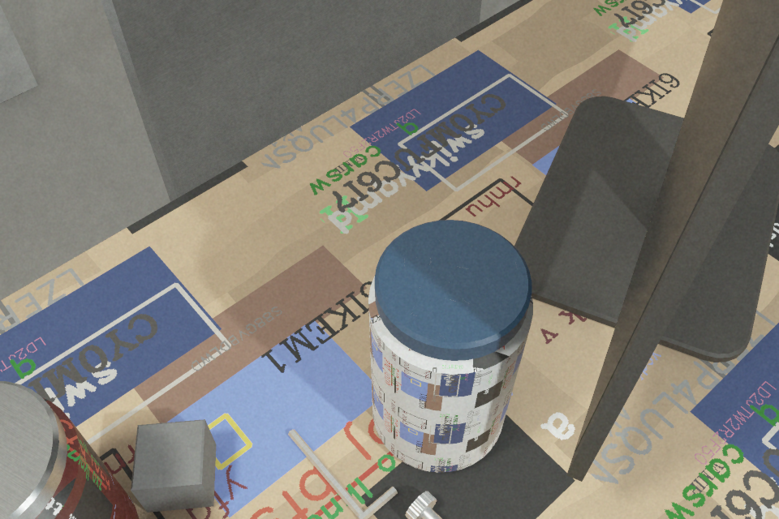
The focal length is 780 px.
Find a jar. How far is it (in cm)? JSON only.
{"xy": [446, 341], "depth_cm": 35.6}
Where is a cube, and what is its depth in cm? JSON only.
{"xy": [174, 465], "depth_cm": 43.7}
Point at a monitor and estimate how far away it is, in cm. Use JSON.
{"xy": [618, 199], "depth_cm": 59.2}
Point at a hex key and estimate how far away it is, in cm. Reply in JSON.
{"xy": [337, 484], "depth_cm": 46.6}
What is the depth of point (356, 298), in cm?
55.0
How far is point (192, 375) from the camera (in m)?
0.51
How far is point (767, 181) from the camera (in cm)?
60.3
